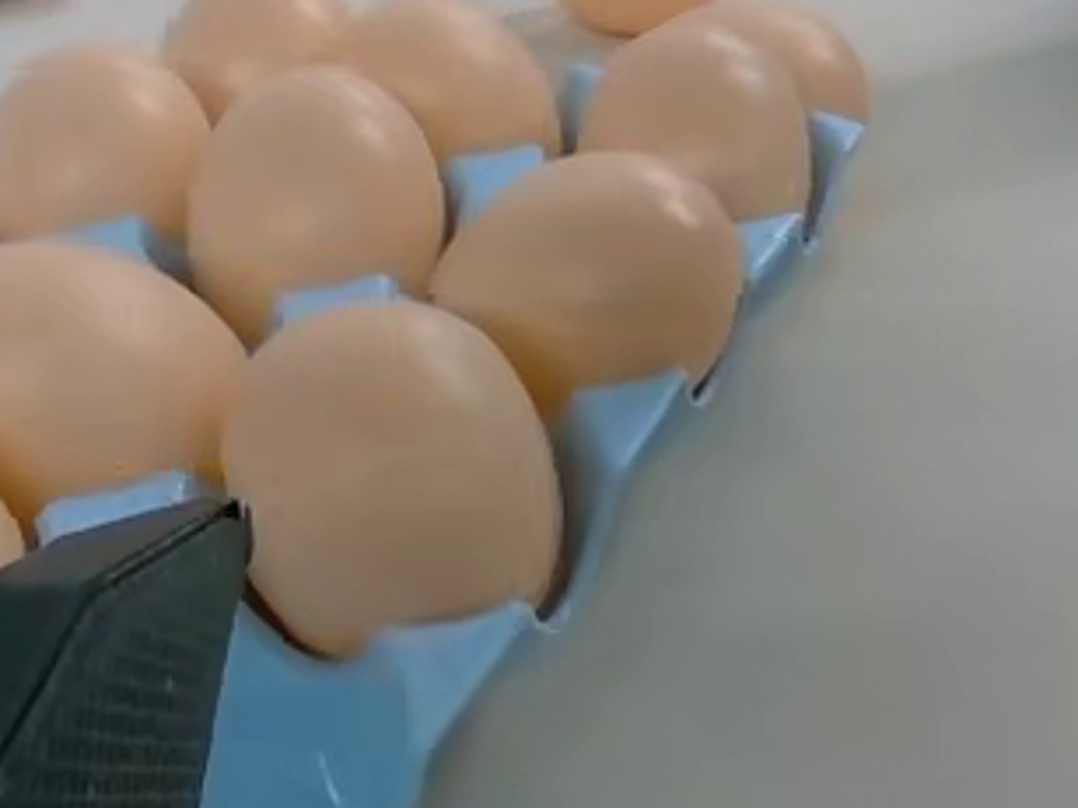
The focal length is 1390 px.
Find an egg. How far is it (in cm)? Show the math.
Position in the image: (390, 463)
Edges: (341, 304), (431, 621)
Size in pixels = √((431 - 341)² + (621 - 304)²) = 330 px
Real size ≈ 4.2 cm
Depth = focal length × real size / size in pixels = 1390 × 4.2 / 330 = 17.7 cm
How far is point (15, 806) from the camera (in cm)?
6.4
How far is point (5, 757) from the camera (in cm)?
6.4
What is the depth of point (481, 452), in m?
0.166
